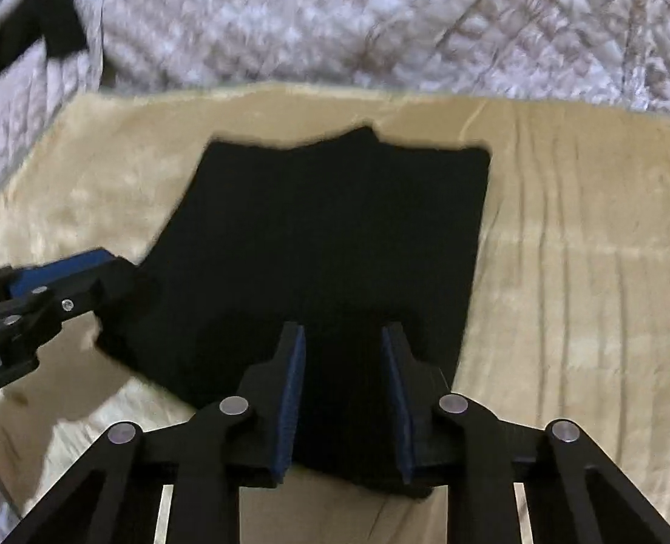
Can you see the bed?
Answer: yes
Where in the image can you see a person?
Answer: not visible
Estimate the true distance between the surface at x=440, y=101 and the surface at x=490, y=83. Roughly is fine. Say it as you would aloud.
Answer: eighty-six millimetres
